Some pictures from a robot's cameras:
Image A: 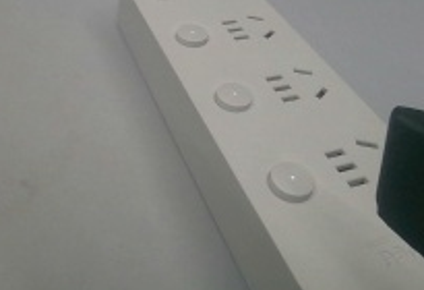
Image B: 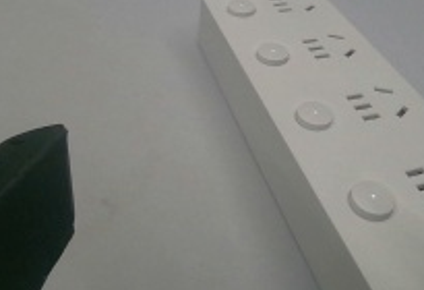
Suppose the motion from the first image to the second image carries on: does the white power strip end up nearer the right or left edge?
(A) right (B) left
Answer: (A) right
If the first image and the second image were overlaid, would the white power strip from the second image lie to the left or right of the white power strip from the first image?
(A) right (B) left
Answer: (A) right
